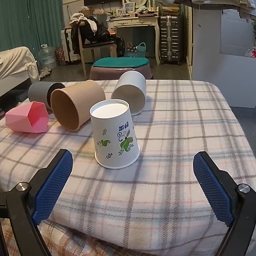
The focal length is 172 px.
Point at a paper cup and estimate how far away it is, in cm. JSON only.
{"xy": [115, 134], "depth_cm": 21.7}
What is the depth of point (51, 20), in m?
3.002
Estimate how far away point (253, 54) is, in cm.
112.5
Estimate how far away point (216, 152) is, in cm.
24.3
